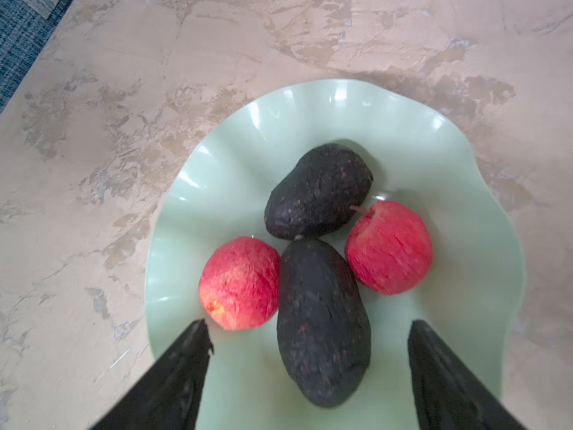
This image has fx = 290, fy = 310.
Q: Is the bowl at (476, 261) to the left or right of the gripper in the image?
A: right
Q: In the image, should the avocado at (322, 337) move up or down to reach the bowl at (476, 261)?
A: up
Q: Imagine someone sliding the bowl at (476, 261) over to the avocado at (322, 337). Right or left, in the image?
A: left
